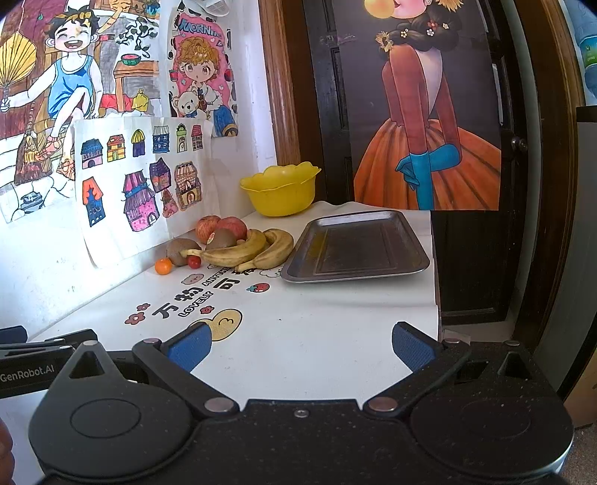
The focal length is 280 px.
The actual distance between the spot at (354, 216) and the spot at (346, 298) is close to 31 centimetres.
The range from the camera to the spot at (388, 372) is 21 centimetres.
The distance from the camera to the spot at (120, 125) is 39 centimetres.
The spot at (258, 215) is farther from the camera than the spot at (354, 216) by 17 centimetres.
